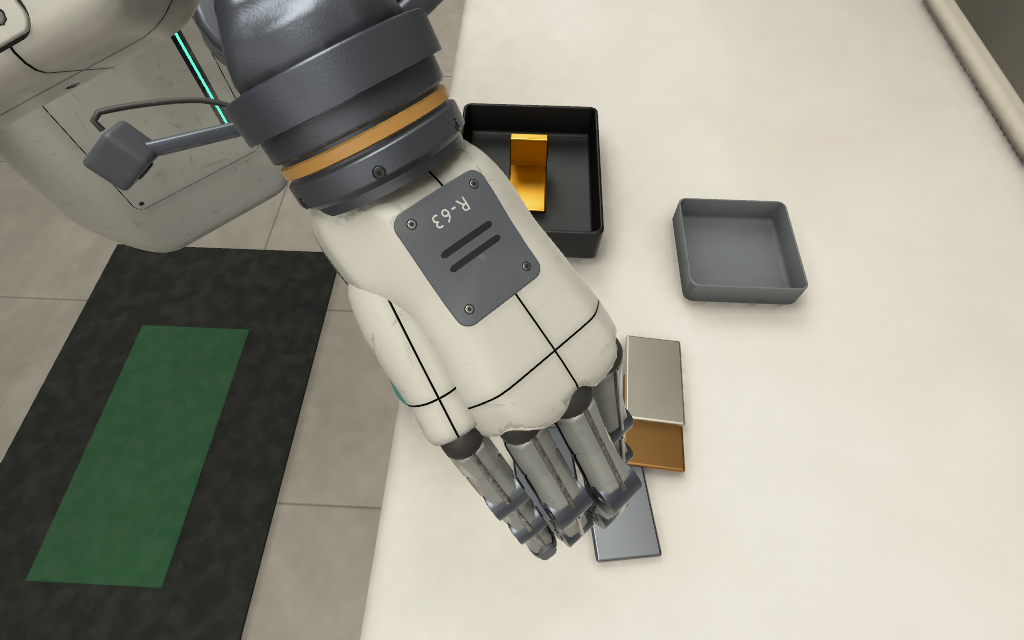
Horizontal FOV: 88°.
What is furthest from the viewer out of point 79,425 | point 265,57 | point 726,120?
point 79,425

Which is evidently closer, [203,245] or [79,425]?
[79,425]

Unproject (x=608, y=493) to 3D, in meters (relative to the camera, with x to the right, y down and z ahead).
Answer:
(0.037, 0.066, 0.200)

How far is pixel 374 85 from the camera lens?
5.45 inches

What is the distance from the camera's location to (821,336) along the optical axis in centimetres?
58.8

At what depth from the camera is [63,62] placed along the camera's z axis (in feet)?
0.45

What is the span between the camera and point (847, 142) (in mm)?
744

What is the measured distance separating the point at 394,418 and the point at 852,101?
1268mm

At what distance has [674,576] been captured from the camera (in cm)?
46.7

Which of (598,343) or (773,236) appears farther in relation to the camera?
(773,236)

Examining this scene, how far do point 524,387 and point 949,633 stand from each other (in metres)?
0.52

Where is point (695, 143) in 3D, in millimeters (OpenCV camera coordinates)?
(259, -249, 743)

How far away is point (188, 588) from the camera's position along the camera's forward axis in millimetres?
1282

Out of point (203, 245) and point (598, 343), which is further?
point (203, 245)

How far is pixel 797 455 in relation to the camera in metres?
0.52

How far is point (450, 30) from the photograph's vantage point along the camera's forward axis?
2457mm

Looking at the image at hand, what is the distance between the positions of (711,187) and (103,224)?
69.4 centimetres

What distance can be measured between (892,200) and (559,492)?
2.382 ft

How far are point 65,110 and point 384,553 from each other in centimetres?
45.2

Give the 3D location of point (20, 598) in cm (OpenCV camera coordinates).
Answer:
(-118.7, 67.3, 127.2)

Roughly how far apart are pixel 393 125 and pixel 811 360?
567 mm

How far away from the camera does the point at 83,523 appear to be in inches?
53.25

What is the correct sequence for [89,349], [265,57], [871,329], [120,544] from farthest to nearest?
[89,349], [120,544], [871,329], [265,57]
